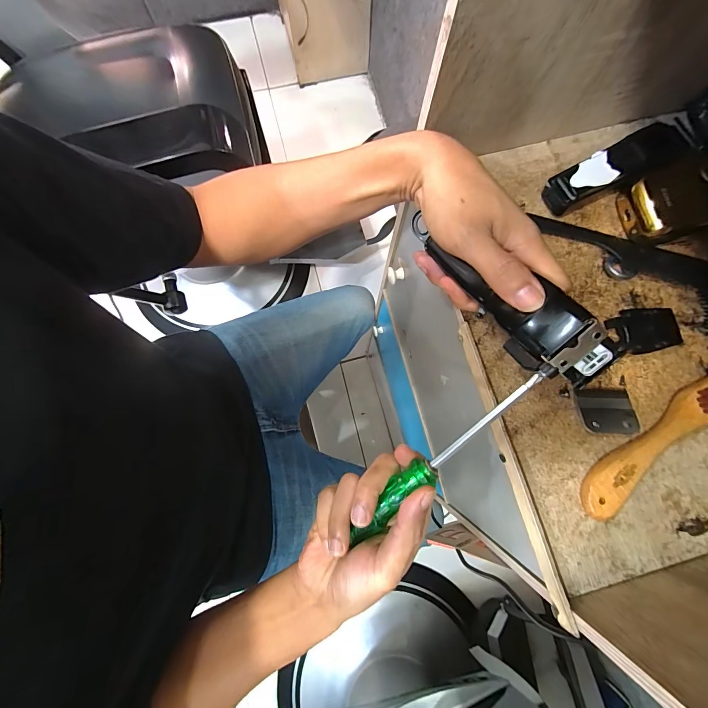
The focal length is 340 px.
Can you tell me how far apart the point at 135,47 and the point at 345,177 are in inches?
30.84

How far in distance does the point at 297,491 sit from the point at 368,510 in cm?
32.1

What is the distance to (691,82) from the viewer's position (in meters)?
0.299

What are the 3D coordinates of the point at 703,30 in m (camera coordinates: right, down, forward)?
(0.257, -0.239, 0.248)

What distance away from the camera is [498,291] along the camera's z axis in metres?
0.228

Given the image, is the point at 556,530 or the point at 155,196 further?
the point at 155,196

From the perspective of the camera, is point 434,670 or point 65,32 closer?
point 65,32

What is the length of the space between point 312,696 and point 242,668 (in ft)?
2.931

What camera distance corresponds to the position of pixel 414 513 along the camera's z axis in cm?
23.2

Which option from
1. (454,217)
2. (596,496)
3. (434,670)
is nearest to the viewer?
(454,217)

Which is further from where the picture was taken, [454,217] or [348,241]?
[348,241]

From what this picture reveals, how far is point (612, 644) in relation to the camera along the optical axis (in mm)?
203

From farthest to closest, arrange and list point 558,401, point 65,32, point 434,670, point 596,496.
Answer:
1. point 434,670
2. point 65,32
3. point 558,401
4. point 596,496

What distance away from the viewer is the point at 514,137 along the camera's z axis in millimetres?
310

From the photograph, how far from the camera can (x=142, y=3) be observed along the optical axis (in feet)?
4.285

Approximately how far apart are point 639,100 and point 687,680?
1.394 feet

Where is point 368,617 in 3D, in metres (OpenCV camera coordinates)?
(0.041, 0.777, 0.996)

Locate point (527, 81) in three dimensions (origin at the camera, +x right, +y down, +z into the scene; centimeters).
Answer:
(13.0, -20.5, 25.4)

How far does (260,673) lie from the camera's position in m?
0.293

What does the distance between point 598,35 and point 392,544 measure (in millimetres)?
379

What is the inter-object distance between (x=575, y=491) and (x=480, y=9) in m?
0.333

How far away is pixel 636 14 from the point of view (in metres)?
0.225

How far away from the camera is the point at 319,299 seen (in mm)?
692
